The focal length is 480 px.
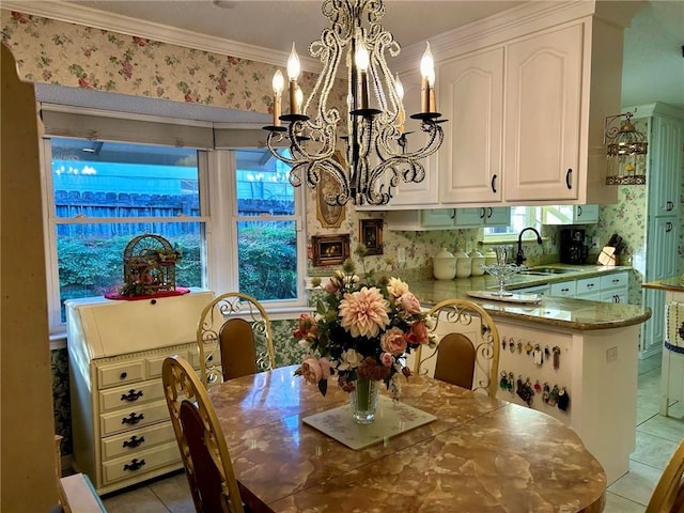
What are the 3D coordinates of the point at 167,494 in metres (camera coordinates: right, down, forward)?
(-0.90, 1.22, 2.48)

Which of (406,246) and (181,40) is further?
(406,246)

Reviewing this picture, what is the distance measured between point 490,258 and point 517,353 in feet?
5.43

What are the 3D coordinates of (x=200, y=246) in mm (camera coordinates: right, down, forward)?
(-941, -67, 3203)

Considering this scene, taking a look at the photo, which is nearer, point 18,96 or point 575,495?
point 18,96

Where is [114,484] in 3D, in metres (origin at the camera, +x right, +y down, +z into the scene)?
(-1.15, 1.16, 2.44)

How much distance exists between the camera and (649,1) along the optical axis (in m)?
2.28

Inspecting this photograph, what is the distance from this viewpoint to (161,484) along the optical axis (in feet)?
8.43

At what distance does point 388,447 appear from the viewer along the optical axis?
1.40 m

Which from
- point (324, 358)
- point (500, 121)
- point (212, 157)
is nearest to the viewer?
point (324, 358)

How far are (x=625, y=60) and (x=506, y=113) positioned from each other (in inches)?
50.0

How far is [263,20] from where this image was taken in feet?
8.38

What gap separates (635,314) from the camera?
237 cm

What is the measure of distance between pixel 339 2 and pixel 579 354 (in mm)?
1848

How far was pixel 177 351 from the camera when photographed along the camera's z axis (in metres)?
2.61

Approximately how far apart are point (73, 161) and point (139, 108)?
19.1 inches

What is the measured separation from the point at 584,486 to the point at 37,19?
2910 mm

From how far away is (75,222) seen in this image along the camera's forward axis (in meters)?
2.74

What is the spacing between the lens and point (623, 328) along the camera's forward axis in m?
2.39

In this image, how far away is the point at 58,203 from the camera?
270cm

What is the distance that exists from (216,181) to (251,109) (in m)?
0.53

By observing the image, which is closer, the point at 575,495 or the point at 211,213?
the point at 575,495

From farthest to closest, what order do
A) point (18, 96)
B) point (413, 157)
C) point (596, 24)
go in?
1. point (596, 24)
2. point (413, 157)
3. point (18, 96)
